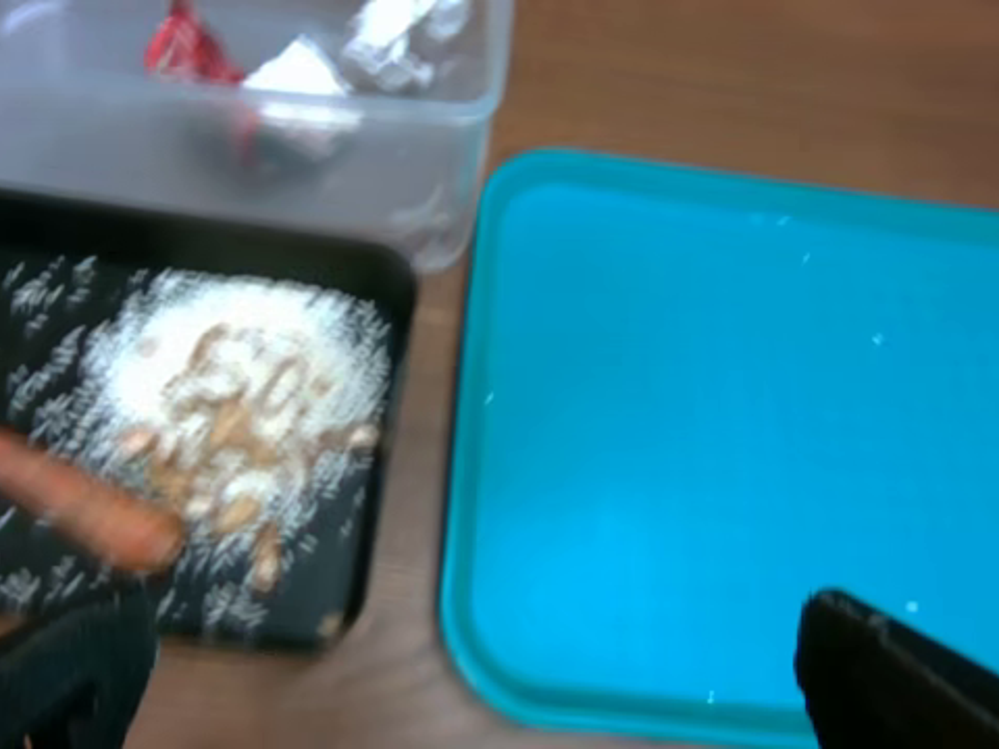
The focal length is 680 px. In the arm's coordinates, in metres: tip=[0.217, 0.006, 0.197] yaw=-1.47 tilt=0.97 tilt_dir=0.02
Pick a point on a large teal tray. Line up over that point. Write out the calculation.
Large teal tray: at (802, 377)
Going straight down, the gripper lands at: (412, 701)
Gap right in the image ≈ 0.199 m
Gap up in the image ≈ 0.159 m
Image right, in the arm's axes = (cos(yaw), sin(yaw)) = (cos(-1.47), sin(-1.47)) = (0.101, -0.995)
Image up, in the arm's axes = (-sin(yaw), cos(yaw)) = (0.995, 0.101)
Move = gap right × image right + gap up × image up = 0.199 × (0.101, -0.995) + 0.159 × (0.995, 0.101) = (0.178, -0.182) m
New position = tip + move = (0.217, 0.006) + (0.178, -0.182) = (0.395, -0.176) m
Length of the move = √(0.178² + (-0.182)²) = 0.255 m
Lined up to begin with (within 0.02 m)? 0.255 ≥ 0.02, so no
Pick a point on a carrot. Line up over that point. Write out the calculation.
Carrot: at (113, 523)
Going straight down, the gripper lands at: (412, 701)
Gap right in the image ≈ -0.124 m
Gap up in the image ≈ 0.061 m
Image right, in the arm's axes = (cos(yaw), sin(yaw)) = (cos(-1.47), sin(-1.47)) = (0.101, -0.995)
Image up, in the arm's axes = (-sin(yaw), cos(yaw)) = (0.995, 0.101)
Move = gap right × image right + gap up × image up = -0.124 × (0.101, -0.995) + 0.061 × (0.995, 0.101) = (0.048, 0.130) m
New position = tip + move = (0.217, 0.006) + (0.048, 0.130) = (0.265, 0.136) m
Length of the move = √(0.048² + 0.130²) = 0.139 m
Lined up to begin with (within 0.02 m)? 0.139 ≥ 0.02, so no
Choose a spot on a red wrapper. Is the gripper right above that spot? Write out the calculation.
Red wrapper: at (188, 59)
Going straight down, the gripper lands at: (412, 701)
Gap right in the image ≈ -0.148 m
Gap up in the image ≈ 0.326 m
Image right, in the arm's axes = (cos(yaw), sin(yaw)) = (cos(-1.47), sin(-1.47)) = (0.101, -0.995)
Image up, in the arm's axes = (-sin(yaw), cos(yaw)) = (0.995, 0.101)
Move = gap right × image right + gap up × image up = -0.148 × (0.101, -0.995) + 0.326 × (0.995, 0.101) = (0.309, 0.180) m
New position = tip + move = (0.217, 0.006) + (0.309, 0.180) = (0.526, 0.186) m
Length of the move = √(0.309² + 0.180²) = 0.358 m
Lined up (within 0.02 m)? 0.358 ≥ 0.02, so no
